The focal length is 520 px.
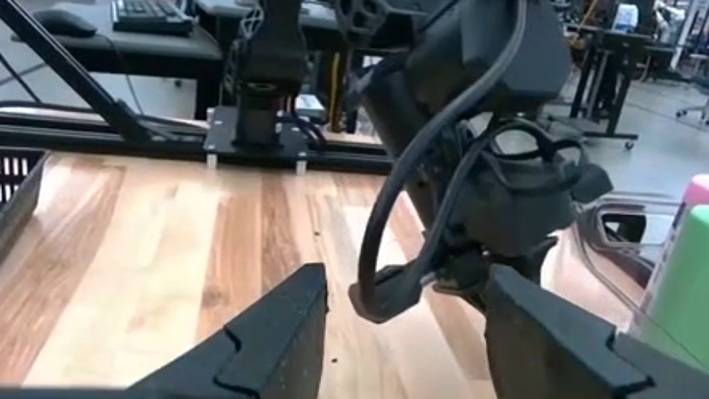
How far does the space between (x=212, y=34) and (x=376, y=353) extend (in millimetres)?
910

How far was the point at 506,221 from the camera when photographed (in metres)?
0.276

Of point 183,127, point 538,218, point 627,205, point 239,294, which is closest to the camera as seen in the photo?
point 538,218

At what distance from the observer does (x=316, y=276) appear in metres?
0.097

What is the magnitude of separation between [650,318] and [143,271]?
351 millimetres

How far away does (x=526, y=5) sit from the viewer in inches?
10.15

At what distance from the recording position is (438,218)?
0.292m

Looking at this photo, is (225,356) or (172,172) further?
(172,172)

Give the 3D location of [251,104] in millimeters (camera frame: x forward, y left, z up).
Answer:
(628, 125, 114)

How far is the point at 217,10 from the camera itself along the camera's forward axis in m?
1.036

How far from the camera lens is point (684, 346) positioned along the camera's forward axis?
11.29 inches

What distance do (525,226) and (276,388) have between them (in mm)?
233

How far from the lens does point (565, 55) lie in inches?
10.36

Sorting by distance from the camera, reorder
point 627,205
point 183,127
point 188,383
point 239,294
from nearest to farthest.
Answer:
point 188,383
point 239,294
point 627,205
point 183,127

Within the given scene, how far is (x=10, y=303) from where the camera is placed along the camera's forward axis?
0.344m

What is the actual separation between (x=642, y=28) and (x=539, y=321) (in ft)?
15.918

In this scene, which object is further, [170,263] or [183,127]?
[183,127]

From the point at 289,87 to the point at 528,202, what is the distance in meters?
0.409

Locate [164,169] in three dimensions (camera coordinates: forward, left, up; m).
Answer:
(0.601, 0.220, 0.035)

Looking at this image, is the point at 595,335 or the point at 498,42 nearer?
the point at 595,335

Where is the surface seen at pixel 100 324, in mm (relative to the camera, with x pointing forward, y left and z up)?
(338, 166, -81)

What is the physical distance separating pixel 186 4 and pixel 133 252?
3.330 ft

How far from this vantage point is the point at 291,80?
60.6cm
